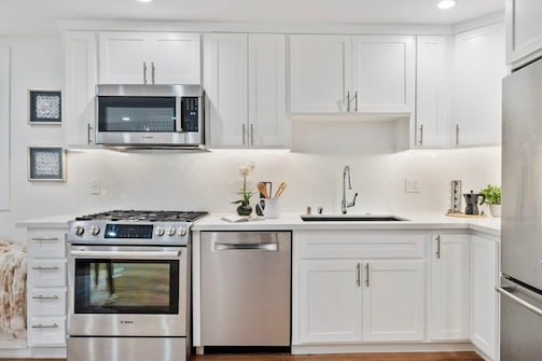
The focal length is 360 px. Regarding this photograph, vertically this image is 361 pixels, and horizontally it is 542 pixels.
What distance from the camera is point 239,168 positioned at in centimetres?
302

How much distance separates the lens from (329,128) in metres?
3.09

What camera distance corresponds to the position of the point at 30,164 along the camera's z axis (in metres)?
3.12

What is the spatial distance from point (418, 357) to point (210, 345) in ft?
4.68

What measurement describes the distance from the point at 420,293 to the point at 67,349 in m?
2.38

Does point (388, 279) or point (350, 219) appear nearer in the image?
point (388, 279)

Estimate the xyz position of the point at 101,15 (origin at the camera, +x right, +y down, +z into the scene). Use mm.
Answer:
(-1226, -1198, 2712)

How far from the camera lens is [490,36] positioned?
253cm

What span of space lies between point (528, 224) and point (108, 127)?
265cm

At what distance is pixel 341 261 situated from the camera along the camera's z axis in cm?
245

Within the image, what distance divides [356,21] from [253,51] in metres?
0.80

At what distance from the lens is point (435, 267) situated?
8.00 ft

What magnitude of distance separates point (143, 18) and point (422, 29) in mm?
2100

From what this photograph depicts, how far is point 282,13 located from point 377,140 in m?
1.28

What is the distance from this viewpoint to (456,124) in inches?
107

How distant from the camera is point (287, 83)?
2783mm

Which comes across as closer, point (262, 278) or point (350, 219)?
point (262, 278)

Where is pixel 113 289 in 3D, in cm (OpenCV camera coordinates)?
(-102, 71, 241)

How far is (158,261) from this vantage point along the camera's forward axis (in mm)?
2390

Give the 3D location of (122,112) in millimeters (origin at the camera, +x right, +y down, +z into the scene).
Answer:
(-1064, -487, 2665)

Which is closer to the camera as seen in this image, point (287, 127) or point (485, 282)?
point (485, 282)
